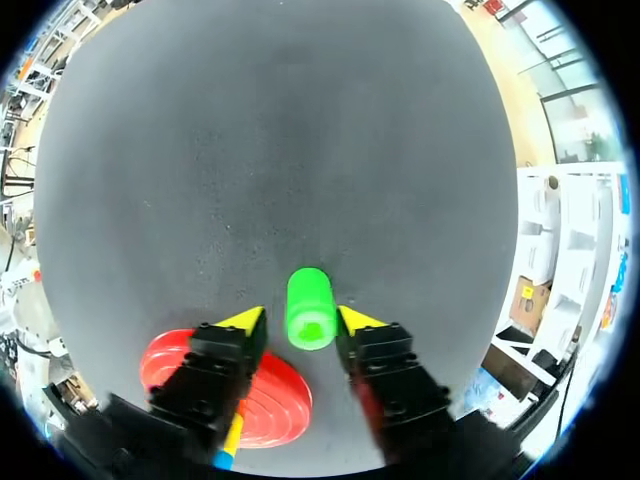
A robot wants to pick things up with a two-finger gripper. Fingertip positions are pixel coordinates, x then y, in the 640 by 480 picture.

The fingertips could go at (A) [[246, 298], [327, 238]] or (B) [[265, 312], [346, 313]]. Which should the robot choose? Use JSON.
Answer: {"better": "B", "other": "slips"}

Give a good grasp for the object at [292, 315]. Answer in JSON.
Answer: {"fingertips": [[269, 304], [350, 294]]}

